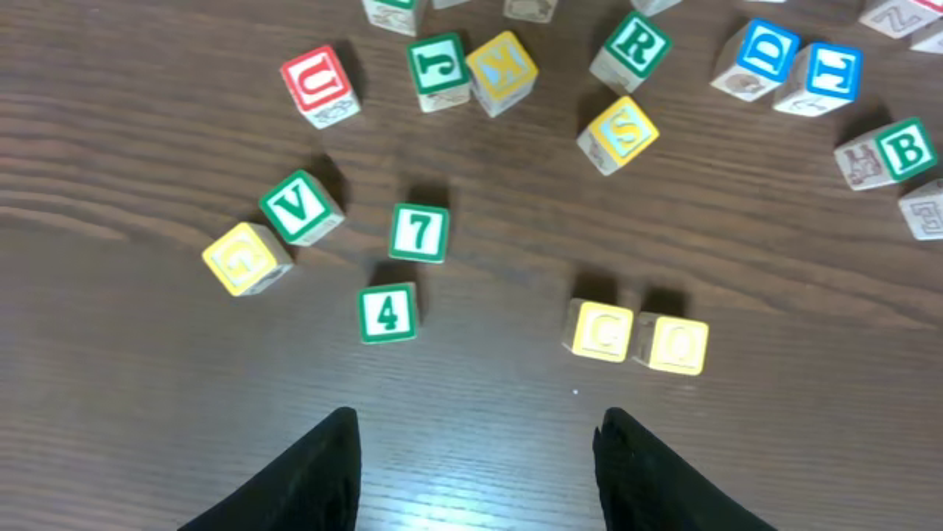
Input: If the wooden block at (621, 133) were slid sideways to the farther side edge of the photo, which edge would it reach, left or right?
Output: left
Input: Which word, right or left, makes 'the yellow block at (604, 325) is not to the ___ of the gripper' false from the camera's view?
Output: right
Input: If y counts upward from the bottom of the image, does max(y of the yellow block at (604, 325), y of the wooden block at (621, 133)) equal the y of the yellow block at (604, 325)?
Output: no
